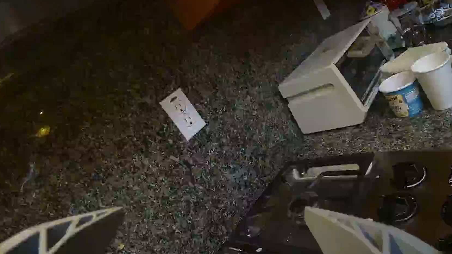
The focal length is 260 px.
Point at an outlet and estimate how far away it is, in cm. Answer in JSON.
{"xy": [180, 110], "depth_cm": 63.7}
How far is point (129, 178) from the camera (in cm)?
55.3
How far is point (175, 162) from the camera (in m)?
0.61
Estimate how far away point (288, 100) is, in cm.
80.4
